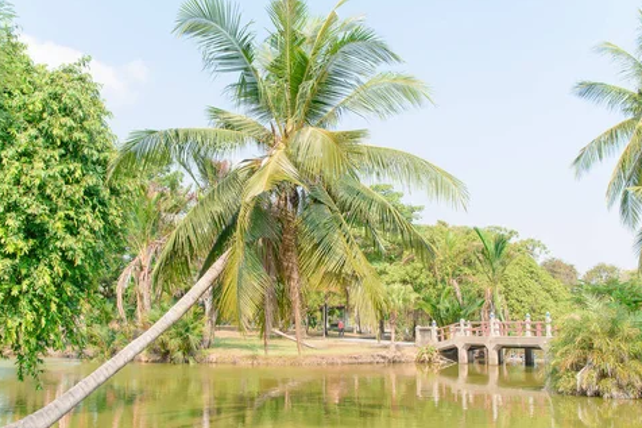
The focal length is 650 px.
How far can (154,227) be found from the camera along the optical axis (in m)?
28.8

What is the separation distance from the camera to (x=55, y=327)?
32.1ft

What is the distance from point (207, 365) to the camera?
88.9 ft

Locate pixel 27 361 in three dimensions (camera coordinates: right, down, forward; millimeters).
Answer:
(-4479, 2246, 10015)

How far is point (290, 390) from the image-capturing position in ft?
62.2

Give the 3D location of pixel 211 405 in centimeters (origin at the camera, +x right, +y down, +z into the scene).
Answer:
(-264, 459, 1562)

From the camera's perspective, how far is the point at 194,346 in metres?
27.1

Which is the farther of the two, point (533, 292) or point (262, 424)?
point (533, 292)

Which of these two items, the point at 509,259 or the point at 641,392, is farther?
the point at 509,259

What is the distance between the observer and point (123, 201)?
435 inches

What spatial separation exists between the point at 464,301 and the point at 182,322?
47.6ft

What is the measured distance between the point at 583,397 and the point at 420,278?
16.3 m

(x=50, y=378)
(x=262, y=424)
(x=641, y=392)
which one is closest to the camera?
(x=262, y=424)

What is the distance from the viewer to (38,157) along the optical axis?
372 inches

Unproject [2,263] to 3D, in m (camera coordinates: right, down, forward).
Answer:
(-4.43, 0.69, 9.15)

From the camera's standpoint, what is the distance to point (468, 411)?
14.8m

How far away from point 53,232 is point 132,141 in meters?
1.85

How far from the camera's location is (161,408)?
49.7 feet

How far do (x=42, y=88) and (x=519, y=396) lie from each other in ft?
46.6

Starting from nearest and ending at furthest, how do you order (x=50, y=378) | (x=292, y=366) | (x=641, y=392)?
1. (x=641, y=392)
2. (x=50, y=378)
3. (x=292, y=366)

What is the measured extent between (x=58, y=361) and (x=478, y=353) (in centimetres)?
1994

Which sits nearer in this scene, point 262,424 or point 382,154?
point 382,154

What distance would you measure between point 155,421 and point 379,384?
935 centimetres
